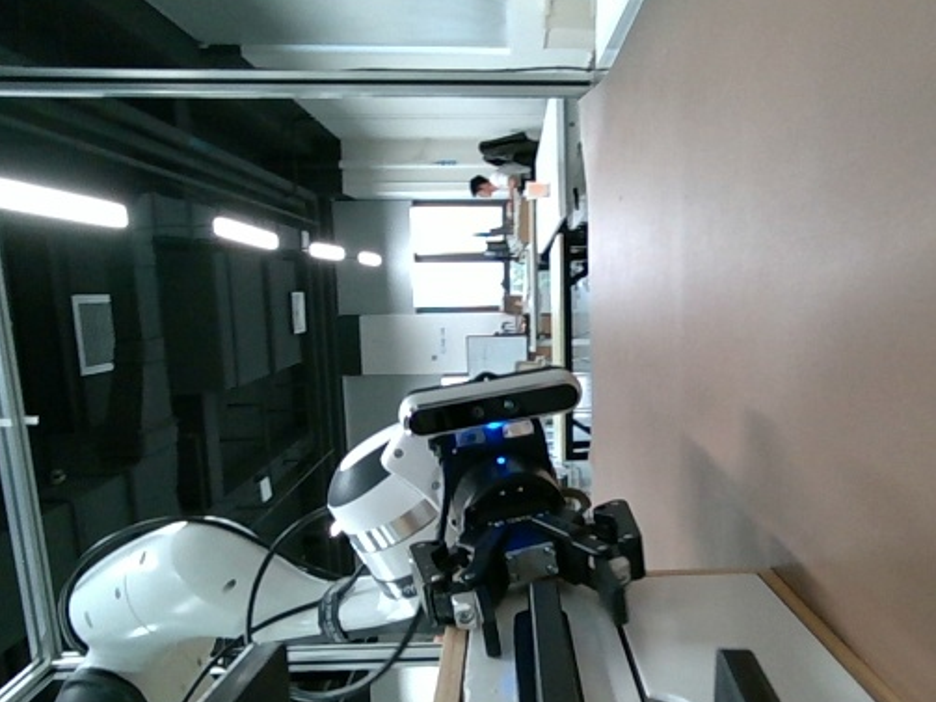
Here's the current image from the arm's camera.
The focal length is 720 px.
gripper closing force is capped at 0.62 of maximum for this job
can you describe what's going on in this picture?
the view is turned on its side and shows a white robot arm with a black gripper and a camera mounted on it, next to a big plain brownish surface. behind it is a room with a dark ceiling, bright lights and windows, and someone is sitting at a desk far back.
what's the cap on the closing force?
it's capped at 0.62 of maximum.
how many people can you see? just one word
one
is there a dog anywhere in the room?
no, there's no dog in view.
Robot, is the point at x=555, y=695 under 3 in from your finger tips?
no
